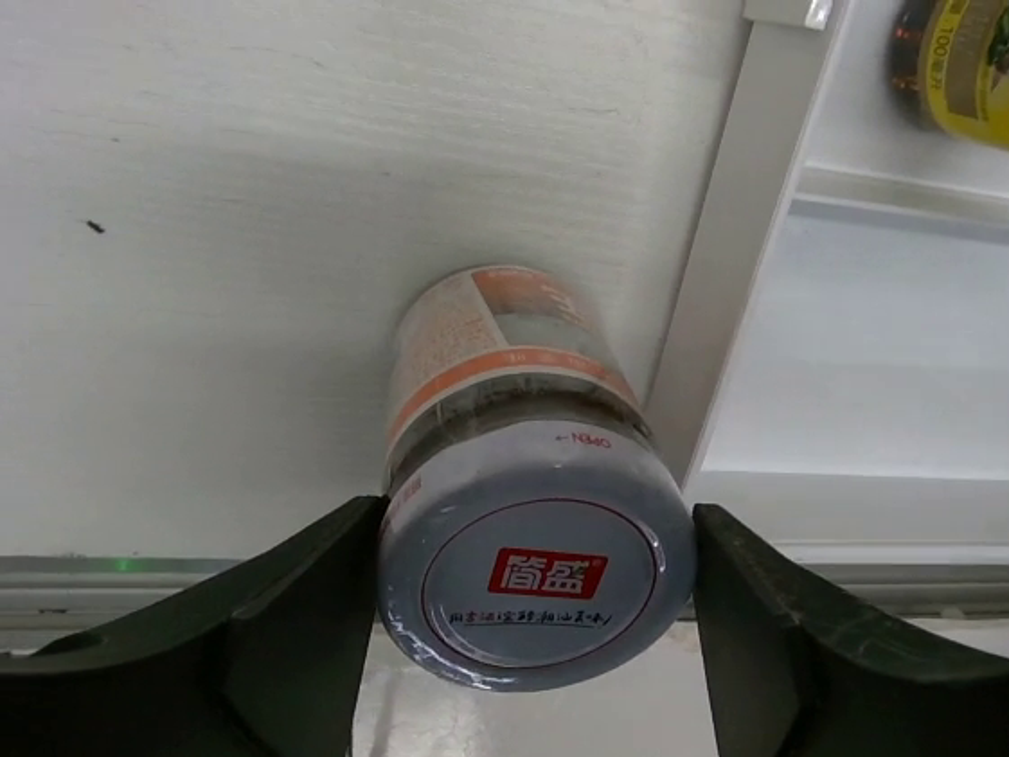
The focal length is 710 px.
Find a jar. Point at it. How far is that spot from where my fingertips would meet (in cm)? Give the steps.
Where the fingertips would meet: at (536, 518), depth ≈ 14.9 cm
Jar: at (536, 540), depth ≈ 12.3 cm
Forward = object depth − fingertip depth = 12.3 − 14.9 = -2.6 cm
Right of the fingertips ≈ 0.1 cm
Down from the fingertips ≈ 0.1 cm
Distance = √(forward² + right² + down²) = √((-2.6)² + 0.1² + 0.1²) = 2.6 cm
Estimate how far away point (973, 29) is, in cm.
14.7
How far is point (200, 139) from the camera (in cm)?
16.7
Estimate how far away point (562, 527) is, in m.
0.123
